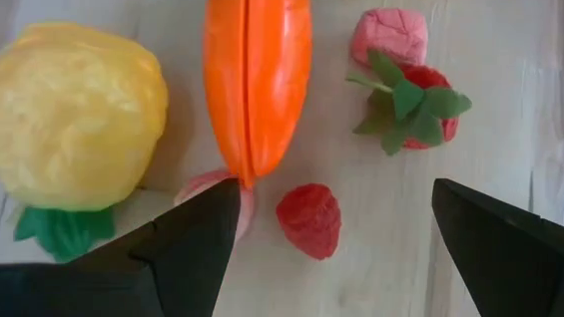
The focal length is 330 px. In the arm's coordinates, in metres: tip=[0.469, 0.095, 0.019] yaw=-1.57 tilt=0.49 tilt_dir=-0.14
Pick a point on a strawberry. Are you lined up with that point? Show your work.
Strawberry: at (411, 109)
Where the gripper would land: (336, 191)
Offset right in the picture: about 0.021 m
Offset up in the picture: about 0.028 m
Picture right, in the arm's axes = (cos(yaw), sin(yaw)) = (cos(-1.57), sin(-1.57)) = (0.001, -1.000)
Picture up, in the arm's axes = (-sin(yaw), cos(yaw)) = (1.000, 0.001)
Move = offset right * picture right + offset up * picture up = 0.021 * (0.001, -1.000) + 0.028 * (1.000, 0.001) = (0.028, -0.021) m
New position = tip + move = (0.469, 0.095) + (0.028, -0.021) = (0.497, 0.074) m
Length of the move = sqrt(0.028^2 + (-0.021)^2) = 0.035 m
Lined up (within 0.02 m)? 0.035 >= 0.02, so no
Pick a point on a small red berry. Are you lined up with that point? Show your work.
Small red berry: at (308, 220)
Where the gripper would land: (336, 191)
Offset right in the picture: about -0.013 m
Offset up in the picture: about -0.010 m
Picture right, in the arm's axes = (cos(yaw), sin(yaw)) = (cos(-1.57), sin(-1.57)) = (0.001, -1.000)
Picture up, in the arm's axes = (-sin(yaw), cos(yaw)) = (1.000, 0.001)
Move = offset right * picture right + offset up * picture up = -0.013 * (0.001, -1.000) + (-0.010) * (1.000, 0.001) = (-0.010, 0.013) m
New position = tip + move = (0.469, 0.095) + (-0.010, 0.013) = (0.459, 0.108) m
Length of the move = sqrt((-0.010)^2 + 0.013^2) = 0.016 m
Lined up (within 0.02 m)? 0.016 < 0.02, so yes
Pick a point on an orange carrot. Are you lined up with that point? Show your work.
Orange carrot: at (255, 70)
Where the gripper would land: (336, 191)
Offset right in the picture: about -0.030 m
Offset up in the picture: about 0.036 m
Picture right, in the arm's axes = (cos(yaw), sin(yaw)) = (cos(-1.57), sin(-1.57)) = (0.001, -1.000)
Picture up, in the arm's axes = (-sin(yaw), cos(yaw)) = (1.000, 0.001)
Move = offset right * picture right + offset up * picture up = -0.030 * (0.001, -1.000) + 0.036 * (1.000, 0.001) = (0.036, 0.030) m
New position = tip + move = (0.469, 0.095) + (0.036, 0.030) = (0.505, 0.125) m
Length of the move = sqrt(0.036^2 + 0.030^2) = 0.047 m
Lined up (within 0.02 m)? 0.047 >= 0.02, so no
